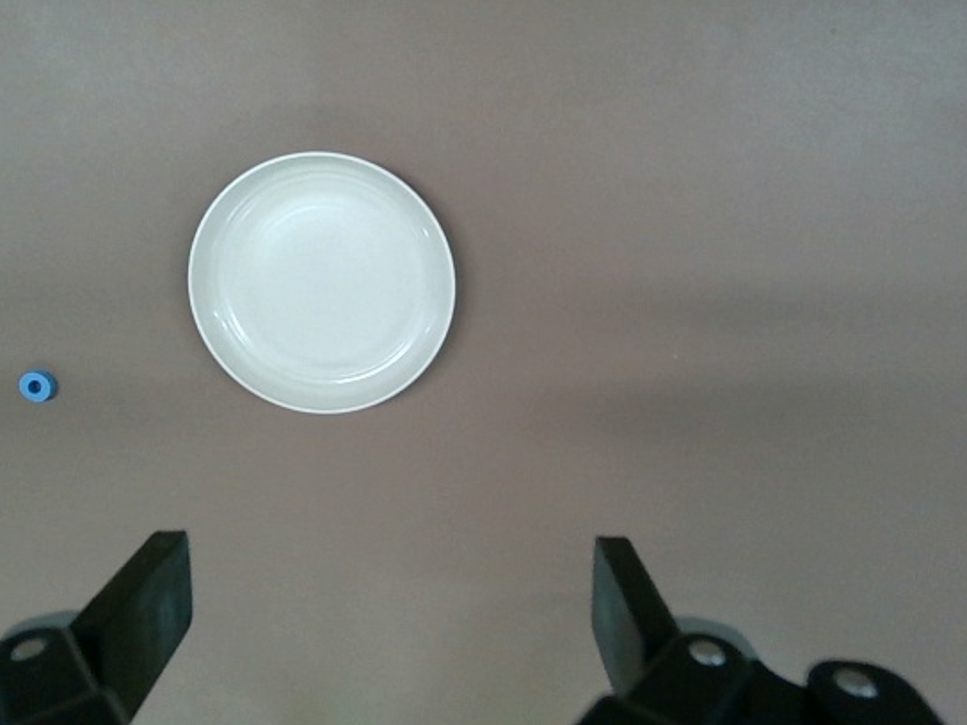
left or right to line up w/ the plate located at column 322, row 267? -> left
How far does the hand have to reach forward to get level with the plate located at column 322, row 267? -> 0.376 meters ahead.
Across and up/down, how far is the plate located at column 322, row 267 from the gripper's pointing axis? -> You'd move 0.079 meters to the left and 0.043 meters up.
